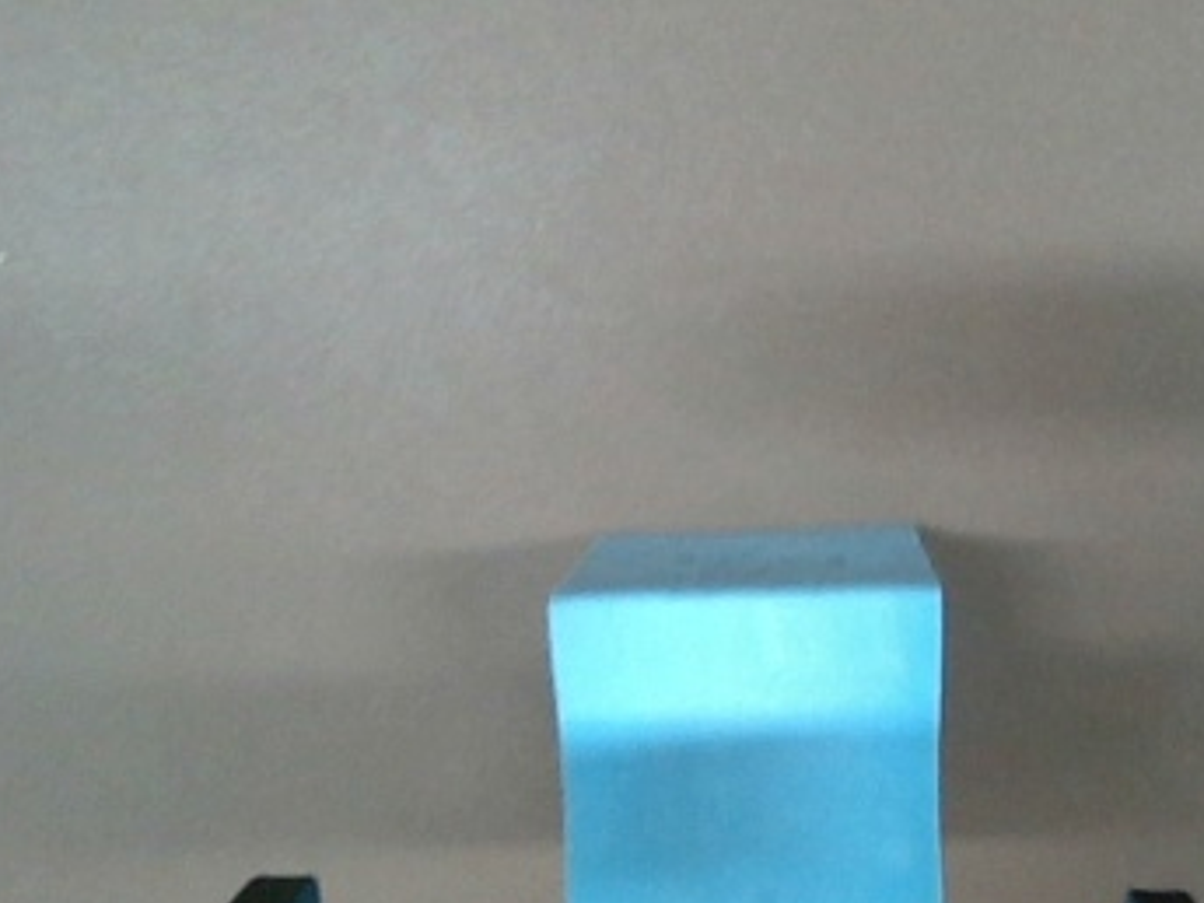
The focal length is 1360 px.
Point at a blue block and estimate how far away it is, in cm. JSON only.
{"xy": [747, 677], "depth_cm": 20.3}
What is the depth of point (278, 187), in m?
0.252
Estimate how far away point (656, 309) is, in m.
0.255
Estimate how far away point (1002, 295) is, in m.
0.255
